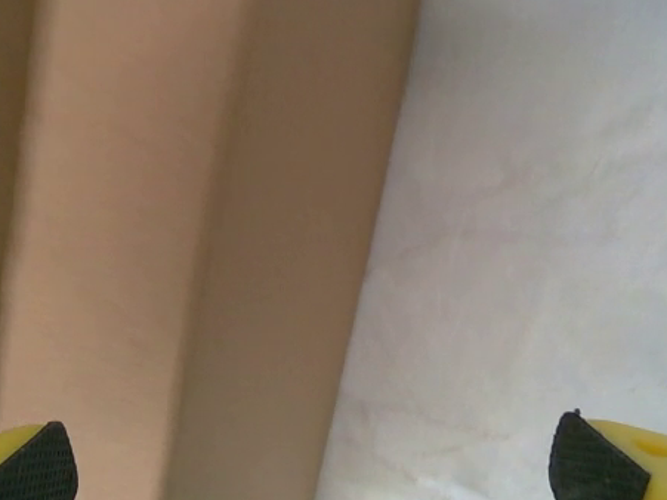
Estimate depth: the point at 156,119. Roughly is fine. 4 in
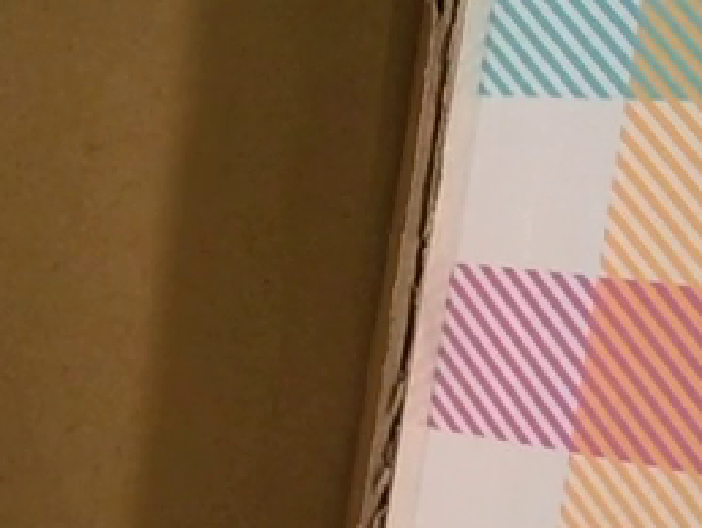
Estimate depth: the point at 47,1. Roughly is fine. 6 in
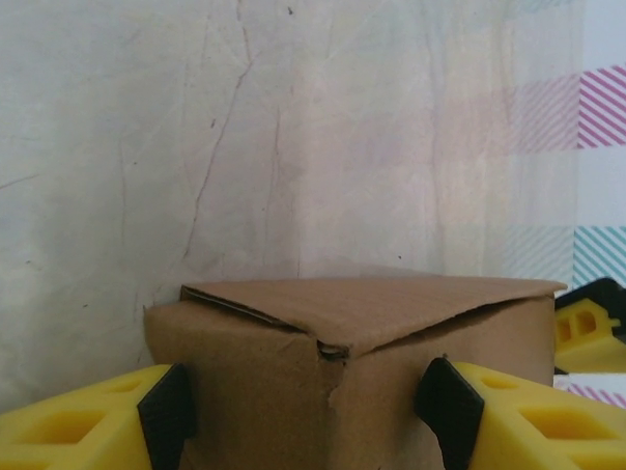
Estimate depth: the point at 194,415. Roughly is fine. 4 in
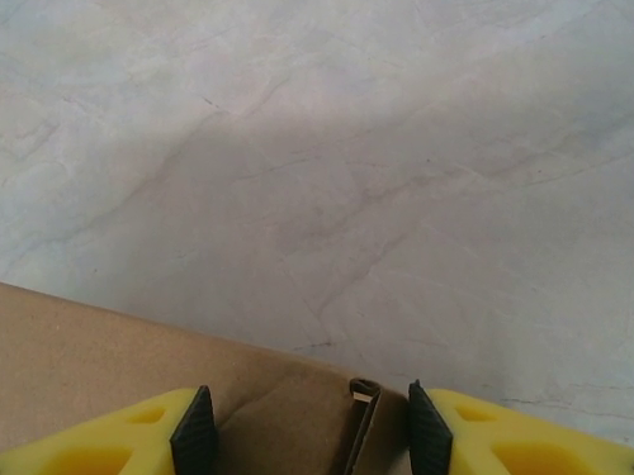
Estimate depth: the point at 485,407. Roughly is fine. 3 in
